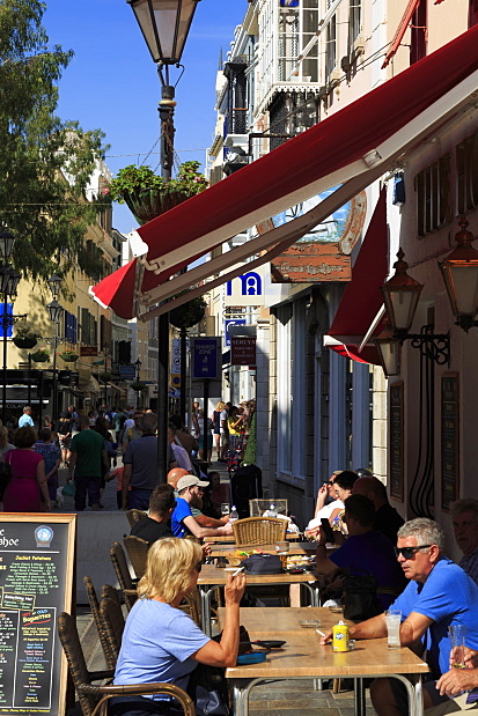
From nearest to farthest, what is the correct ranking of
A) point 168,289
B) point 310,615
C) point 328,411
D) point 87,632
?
point 310,615 → point 168,289 → point 87,632 → point 328,411

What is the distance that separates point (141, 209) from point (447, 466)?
3730 mm

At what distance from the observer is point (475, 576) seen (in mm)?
7765

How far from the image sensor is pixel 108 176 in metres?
79.1

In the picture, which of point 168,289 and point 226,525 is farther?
point 226,525

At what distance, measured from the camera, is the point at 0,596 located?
857 cm

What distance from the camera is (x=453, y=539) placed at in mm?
11352

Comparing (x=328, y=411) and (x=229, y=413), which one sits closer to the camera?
(x=328, y=411)

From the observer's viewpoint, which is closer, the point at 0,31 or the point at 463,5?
the point at 463,5

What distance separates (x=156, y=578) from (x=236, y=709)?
673 mm

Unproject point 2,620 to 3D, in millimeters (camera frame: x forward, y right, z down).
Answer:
(8532, -1419, 1577)

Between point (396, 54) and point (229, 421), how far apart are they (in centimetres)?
2031

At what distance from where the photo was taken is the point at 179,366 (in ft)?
120

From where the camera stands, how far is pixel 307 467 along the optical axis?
73.3 ft

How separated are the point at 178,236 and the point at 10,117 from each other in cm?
2576

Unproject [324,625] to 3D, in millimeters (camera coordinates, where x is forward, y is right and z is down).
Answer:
(7407, 449, 1398)

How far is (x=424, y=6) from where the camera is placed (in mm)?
12667

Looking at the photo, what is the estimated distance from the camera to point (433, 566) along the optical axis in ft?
22.6

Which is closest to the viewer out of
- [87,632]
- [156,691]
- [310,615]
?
[156,691]

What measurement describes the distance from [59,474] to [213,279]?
2148cm

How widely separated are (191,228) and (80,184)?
1274 inches

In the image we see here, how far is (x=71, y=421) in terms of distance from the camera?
43.6 meters

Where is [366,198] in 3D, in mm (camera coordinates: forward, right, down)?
(16059, 1464, -1836)
